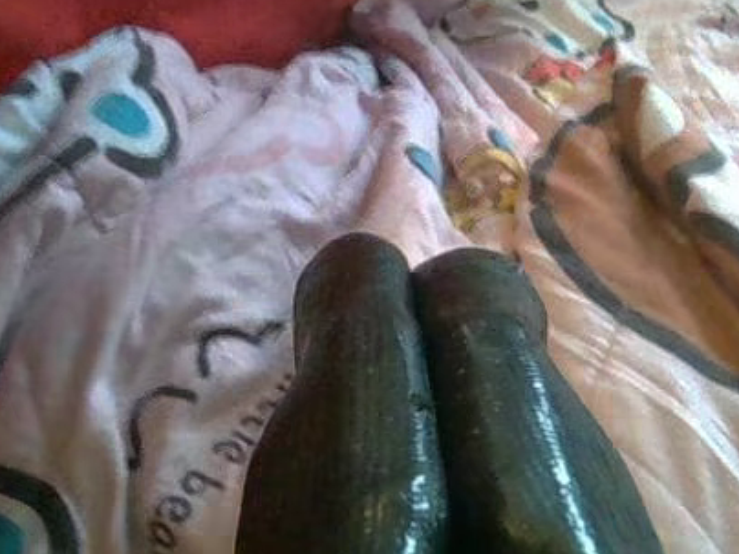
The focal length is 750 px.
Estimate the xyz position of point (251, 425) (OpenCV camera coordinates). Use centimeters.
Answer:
(-4.5, 5.6, 28.2)

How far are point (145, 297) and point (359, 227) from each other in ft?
0.329

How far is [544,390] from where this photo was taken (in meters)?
0.066

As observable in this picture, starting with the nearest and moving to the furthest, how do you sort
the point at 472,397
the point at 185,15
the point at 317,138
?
the point at 472,397, the point at 317,138, the point at 185,15

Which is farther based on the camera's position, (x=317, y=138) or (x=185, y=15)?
(x=185, y=15)

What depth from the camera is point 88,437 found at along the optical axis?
267 mm

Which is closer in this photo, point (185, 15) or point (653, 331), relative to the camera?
point (653, 331)

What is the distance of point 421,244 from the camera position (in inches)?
12.61

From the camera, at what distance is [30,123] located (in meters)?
0.303

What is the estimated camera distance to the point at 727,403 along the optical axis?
267mm

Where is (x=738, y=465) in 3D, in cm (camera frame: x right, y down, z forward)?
(12.4, 6.3, 25.4)

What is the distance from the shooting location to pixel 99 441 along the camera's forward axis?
0.268 metres

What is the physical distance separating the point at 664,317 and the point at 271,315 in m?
0.157

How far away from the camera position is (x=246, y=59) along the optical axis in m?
0.552

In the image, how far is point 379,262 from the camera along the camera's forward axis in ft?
0.296

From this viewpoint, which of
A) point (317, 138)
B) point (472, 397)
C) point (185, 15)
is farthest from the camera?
point (185, 15)

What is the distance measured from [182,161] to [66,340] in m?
0.098

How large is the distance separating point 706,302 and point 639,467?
0.264 ft

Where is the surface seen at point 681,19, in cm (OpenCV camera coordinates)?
(31.6, -26.3, 74.3)

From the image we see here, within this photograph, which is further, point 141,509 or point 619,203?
point 619,203

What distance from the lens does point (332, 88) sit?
0.440 m

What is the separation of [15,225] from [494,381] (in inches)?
10.18

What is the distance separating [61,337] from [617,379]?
205 mm
